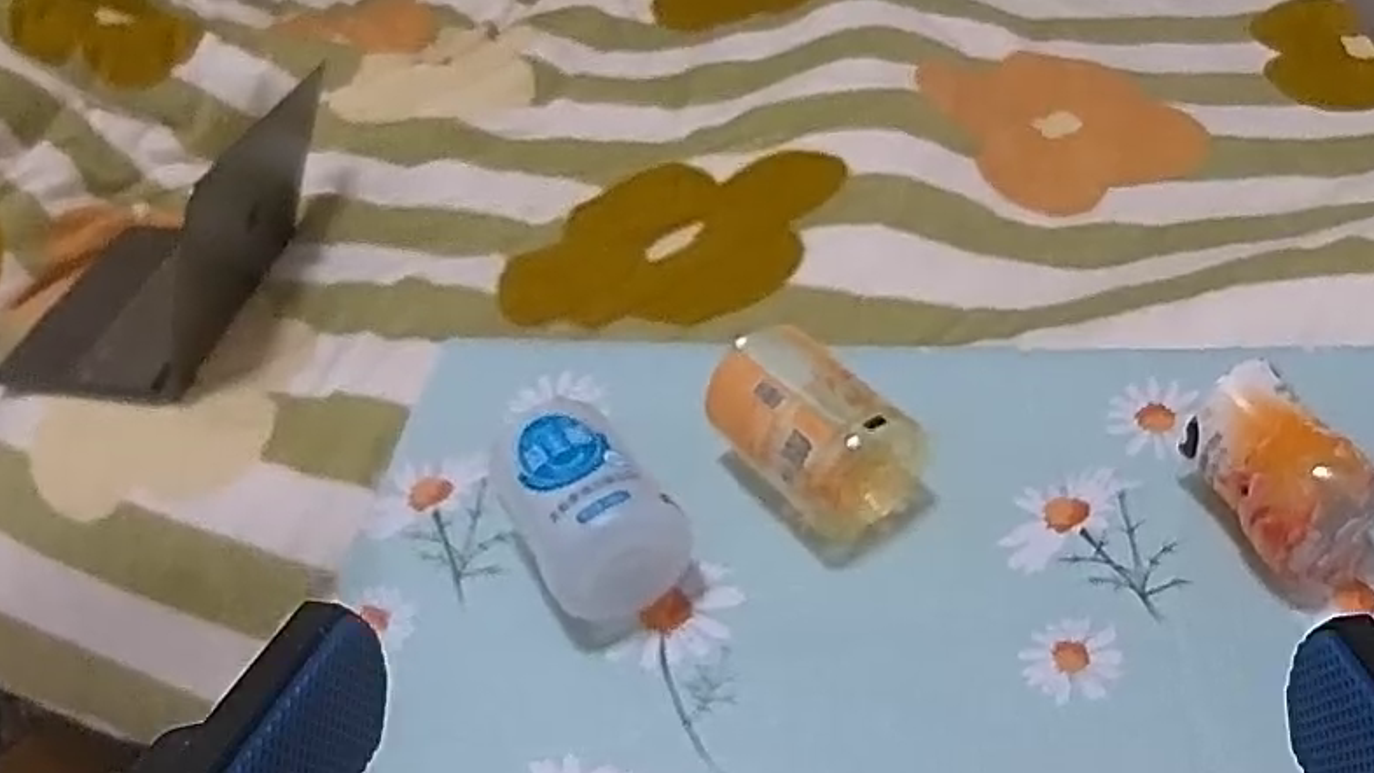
To get to the spot where the orange cup at x=1289, y=485 is, the white-blue cup at x=593, y=516 should go, by the camera's axes, 26.9 centimetres right, 0.6 centimetres up and 1.5 centimetres forward.
Since the white-blue cup at x=593, y=516 won't move, the yellow cup at x=825, y=438 must go to the left in the image to meet it.
